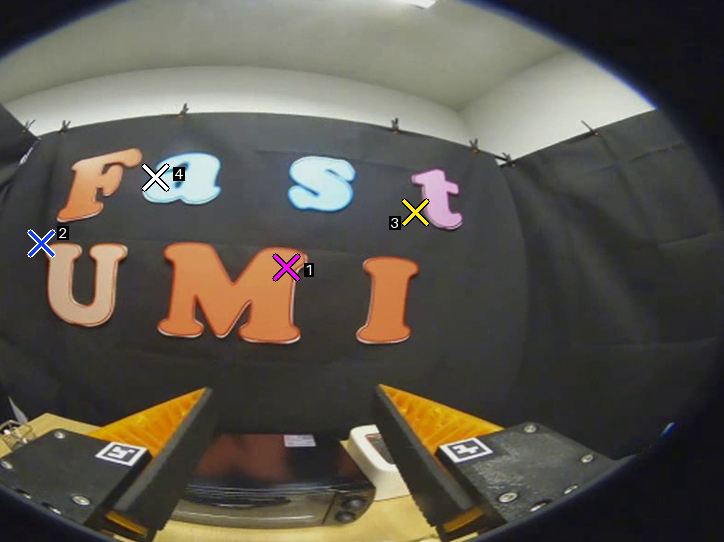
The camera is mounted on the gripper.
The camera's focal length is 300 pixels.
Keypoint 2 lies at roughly 19.5 in from the camera.
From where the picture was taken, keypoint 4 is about 25.0 in away.
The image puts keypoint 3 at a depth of 33.9 in.
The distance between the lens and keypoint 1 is 28.0 in.
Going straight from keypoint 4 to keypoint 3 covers 28.9 in.
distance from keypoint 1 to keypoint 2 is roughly 29.9 in
